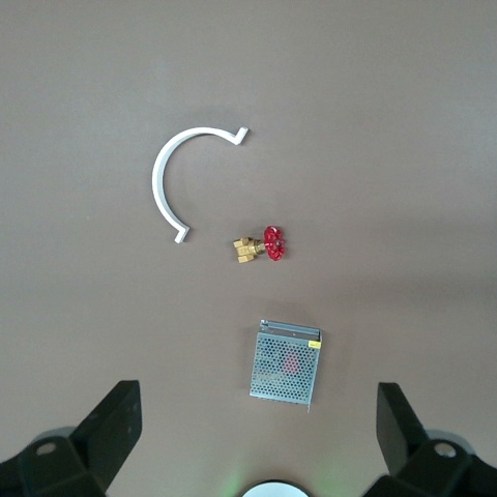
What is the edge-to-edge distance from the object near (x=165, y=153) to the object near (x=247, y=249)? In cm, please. 6.9
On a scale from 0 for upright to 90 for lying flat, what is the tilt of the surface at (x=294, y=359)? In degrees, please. 87
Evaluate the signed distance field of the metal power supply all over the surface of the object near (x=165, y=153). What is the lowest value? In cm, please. 17.7
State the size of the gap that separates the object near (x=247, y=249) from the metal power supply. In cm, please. 10.2
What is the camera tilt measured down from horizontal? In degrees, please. 77
